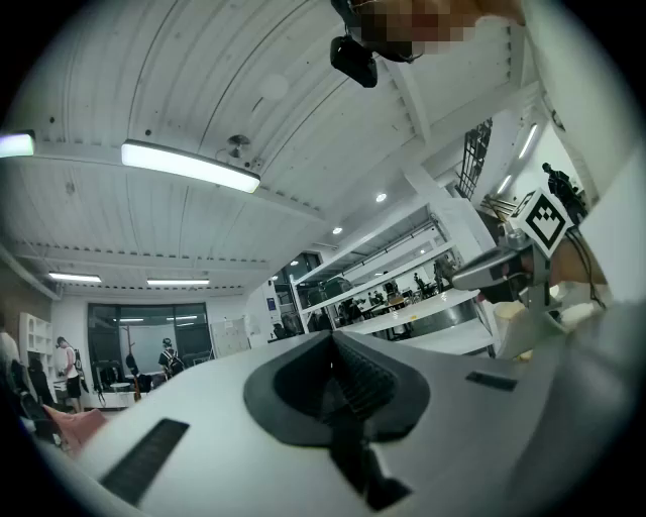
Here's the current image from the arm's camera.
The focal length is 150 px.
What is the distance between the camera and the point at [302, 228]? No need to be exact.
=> Looks like 286 centimeters.
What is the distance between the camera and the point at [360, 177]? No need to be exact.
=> Looks like 208 centimeters.
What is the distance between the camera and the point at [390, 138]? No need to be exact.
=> Looks like 155 centimeters.
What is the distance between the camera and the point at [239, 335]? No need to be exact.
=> Looks like 365 centimeters.
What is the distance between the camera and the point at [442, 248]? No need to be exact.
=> Looks like 106 centimeters.
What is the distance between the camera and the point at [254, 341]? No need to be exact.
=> Looks like 400 centimeters.
